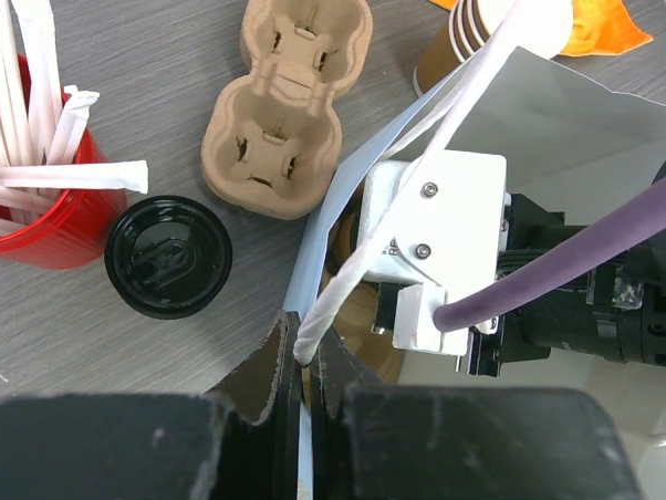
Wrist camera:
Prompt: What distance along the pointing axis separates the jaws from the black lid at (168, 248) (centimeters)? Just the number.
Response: 13.9

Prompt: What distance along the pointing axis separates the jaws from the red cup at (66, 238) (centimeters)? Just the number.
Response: 10.2

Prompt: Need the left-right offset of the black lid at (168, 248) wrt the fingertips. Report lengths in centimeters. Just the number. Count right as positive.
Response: -10.4

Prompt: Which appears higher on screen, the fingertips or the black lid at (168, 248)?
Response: the black lid at (168, 248)

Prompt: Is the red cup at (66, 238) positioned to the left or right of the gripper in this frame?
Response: left

